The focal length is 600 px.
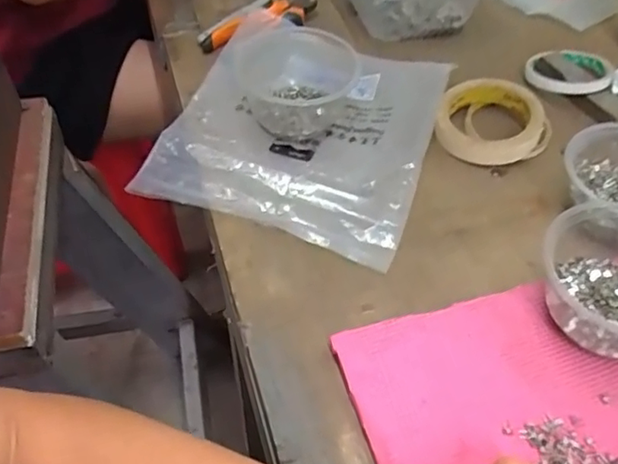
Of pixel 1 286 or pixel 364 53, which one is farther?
pixel 364 53

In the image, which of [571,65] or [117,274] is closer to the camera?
[571,65]

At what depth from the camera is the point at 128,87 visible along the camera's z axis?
818 mm

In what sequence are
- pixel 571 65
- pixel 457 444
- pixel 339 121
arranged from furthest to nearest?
pixel 571 65, pixel 339 121, pixel 457 444

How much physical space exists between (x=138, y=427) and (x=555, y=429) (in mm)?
262

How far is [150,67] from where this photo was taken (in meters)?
0.808

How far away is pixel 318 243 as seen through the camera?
0.484 meters

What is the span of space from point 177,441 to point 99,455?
4.1 centimetres

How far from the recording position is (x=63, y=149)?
0.685 m

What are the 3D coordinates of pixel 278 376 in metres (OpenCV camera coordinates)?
(-0.021, 0.102, 0.420)

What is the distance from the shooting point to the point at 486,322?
0.439 m

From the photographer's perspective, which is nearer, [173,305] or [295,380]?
[295,380]

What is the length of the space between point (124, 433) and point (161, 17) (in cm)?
48.5

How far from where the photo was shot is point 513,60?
0.684 metres

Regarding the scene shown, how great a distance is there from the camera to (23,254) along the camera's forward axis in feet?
1.698

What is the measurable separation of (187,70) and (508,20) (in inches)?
14.45

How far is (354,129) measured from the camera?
57.8cm

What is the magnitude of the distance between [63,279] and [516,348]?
0.964 metres

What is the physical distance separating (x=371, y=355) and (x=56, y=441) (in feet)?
0.674

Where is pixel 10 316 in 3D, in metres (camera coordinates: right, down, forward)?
(-0.240, 0.067, 0.478)

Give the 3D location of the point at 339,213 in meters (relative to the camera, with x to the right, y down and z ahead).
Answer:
(0.026, -0.016, 0.510)

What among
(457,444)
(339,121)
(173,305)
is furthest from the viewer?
(173,305)

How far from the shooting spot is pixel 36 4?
0.731 m
